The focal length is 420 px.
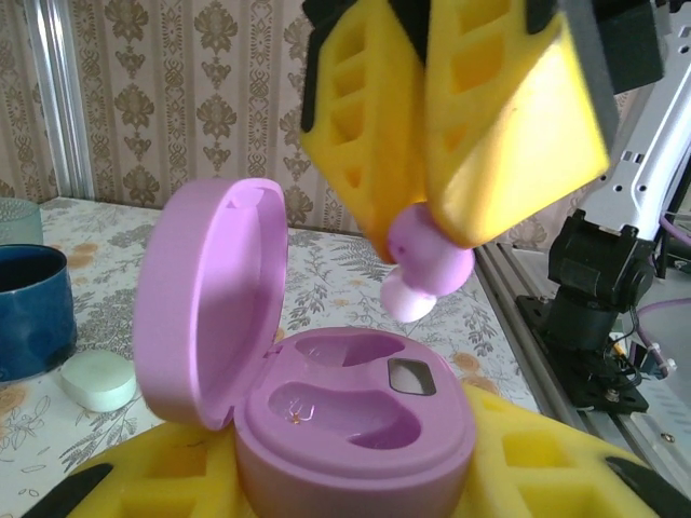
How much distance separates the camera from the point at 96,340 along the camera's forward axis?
1.294 feet

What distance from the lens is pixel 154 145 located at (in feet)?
2.389

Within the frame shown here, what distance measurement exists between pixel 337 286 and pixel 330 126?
0.450m

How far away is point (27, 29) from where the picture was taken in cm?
63.1

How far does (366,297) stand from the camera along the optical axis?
53.0 cm

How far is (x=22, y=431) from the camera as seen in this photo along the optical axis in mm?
297

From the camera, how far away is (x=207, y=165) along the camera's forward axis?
73.7 centimetres

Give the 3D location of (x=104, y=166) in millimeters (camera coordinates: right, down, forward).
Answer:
(-441, -167, 750)

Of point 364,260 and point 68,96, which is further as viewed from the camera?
point 68,96

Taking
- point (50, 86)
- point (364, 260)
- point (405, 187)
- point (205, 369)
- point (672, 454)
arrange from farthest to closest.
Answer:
point (50, 86) → point (364, 260) → point (672, 454) → point (405, 187) → point (205, 369)

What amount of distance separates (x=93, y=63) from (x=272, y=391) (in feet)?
2.650

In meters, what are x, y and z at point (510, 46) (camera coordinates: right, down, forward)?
(0.028, -0.037, 0.072)

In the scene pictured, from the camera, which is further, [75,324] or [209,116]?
[209,116]

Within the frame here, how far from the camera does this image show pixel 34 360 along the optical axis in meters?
0.336

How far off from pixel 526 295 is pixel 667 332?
0.597ft

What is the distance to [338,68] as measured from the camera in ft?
0.339

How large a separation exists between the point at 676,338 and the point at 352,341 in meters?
0.613

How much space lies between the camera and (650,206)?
0.375m

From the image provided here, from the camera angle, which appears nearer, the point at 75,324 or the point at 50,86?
the point at 75,324

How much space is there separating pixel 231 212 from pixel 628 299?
428mm

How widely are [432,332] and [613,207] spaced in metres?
0.218

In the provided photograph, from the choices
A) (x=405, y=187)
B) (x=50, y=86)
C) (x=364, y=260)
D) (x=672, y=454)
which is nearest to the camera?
(x=405, y=187)

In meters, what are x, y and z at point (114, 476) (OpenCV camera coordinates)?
(-0.033, 0.030, 0.058)
